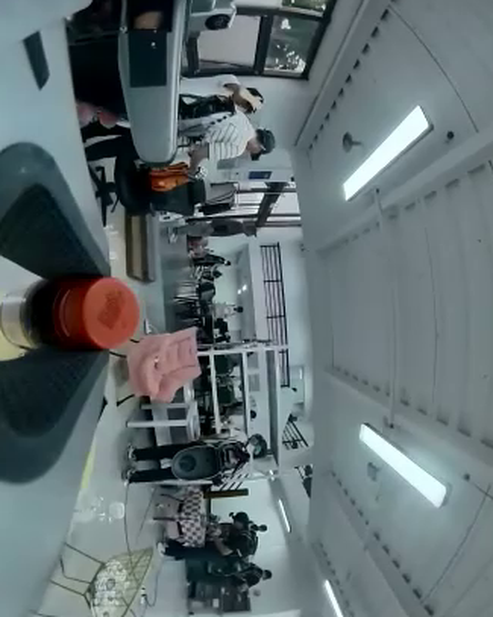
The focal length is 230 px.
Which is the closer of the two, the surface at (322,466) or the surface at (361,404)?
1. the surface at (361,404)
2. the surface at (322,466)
1. the surface at (361,404)
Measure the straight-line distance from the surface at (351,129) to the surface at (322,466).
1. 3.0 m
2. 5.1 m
2. 5.1 m
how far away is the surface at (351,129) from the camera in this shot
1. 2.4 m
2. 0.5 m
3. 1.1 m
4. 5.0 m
1. 2.4 m
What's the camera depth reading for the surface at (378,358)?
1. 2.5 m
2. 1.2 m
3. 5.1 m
1. 2.5 m
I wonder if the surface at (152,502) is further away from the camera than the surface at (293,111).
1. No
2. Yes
1. No
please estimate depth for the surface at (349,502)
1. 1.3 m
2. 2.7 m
2. 2.7 m
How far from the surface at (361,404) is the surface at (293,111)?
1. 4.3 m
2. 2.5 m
1. 4.3 m
